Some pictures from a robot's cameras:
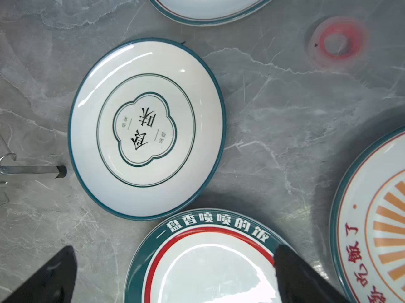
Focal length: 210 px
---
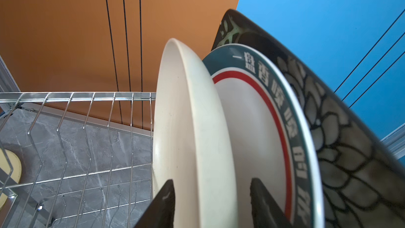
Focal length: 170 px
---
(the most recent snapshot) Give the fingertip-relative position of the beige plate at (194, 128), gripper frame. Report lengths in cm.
left: 0.6, up: 4.4, back: 0.7
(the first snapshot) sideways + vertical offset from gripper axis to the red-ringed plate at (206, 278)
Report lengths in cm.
right: 3.7, down: 14.8
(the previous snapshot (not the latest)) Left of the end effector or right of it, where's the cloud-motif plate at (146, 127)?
left
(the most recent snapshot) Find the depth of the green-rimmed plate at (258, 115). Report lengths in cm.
11.8
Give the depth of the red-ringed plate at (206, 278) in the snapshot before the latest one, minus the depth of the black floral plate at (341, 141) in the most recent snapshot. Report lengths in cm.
15.5
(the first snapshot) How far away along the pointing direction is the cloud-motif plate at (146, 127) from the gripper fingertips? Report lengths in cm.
17.9
